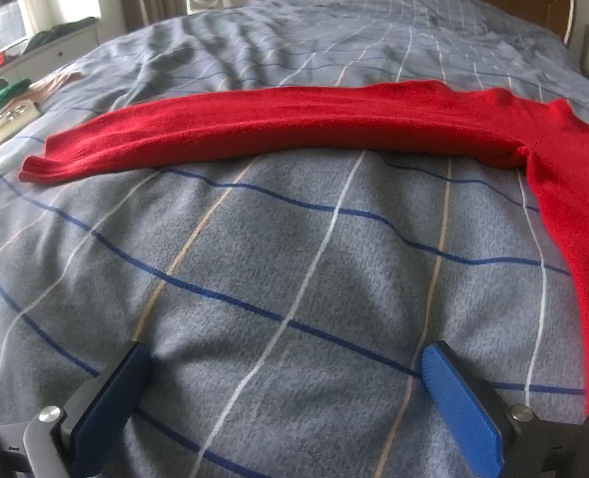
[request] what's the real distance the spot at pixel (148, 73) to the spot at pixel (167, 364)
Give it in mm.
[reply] approx. 293 millimetres
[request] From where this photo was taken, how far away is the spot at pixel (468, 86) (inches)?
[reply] approx. 11 inches
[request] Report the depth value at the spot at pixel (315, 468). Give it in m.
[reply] approx. 0.07 metres
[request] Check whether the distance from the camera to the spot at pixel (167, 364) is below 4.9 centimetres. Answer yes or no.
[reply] no
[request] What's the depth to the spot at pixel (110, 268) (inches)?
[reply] approx. 4 inches
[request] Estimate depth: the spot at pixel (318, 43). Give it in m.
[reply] approx. 0.37 metres
